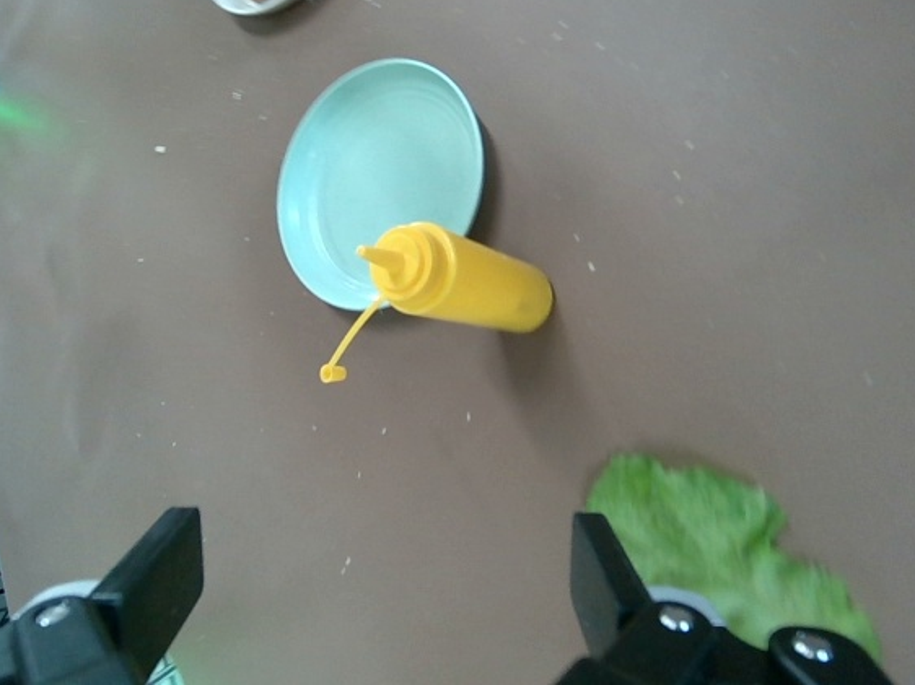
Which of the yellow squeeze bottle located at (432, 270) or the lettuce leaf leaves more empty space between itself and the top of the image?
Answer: The lettuce leaf.
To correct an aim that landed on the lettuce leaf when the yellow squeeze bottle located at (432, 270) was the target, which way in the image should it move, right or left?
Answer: Left.
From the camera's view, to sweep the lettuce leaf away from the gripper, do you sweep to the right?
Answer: Yes.
